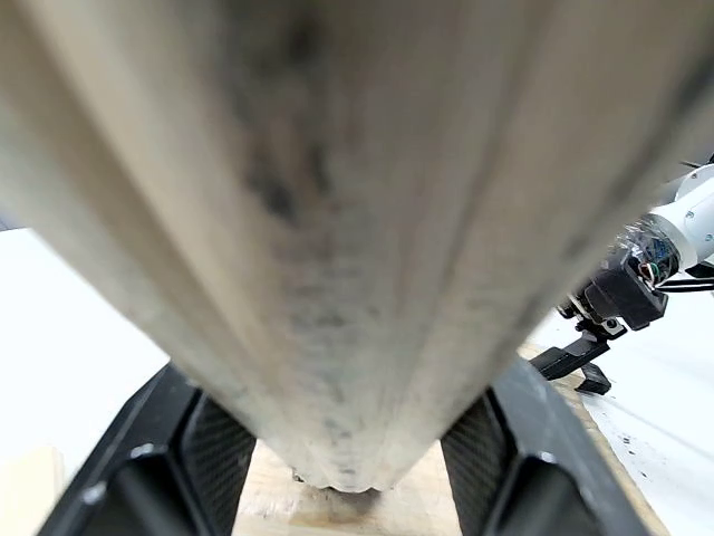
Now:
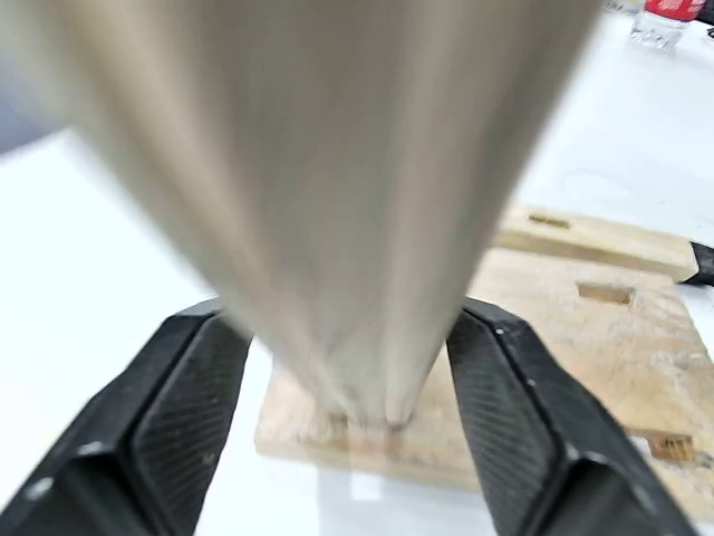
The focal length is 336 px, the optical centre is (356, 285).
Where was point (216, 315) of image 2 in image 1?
moved
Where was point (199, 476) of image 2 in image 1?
on the gripper
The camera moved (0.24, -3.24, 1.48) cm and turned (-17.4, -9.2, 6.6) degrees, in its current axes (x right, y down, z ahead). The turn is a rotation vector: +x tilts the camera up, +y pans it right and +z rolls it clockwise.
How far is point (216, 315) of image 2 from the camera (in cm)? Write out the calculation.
Same point in image 1: it moved, so can't triangulate
Depth ≈ 7.5 cm
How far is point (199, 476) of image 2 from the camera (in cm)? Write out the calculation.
Same point in image 1: it moves with the camera, so can't triangulate
Depth ≈ 6.7 cm
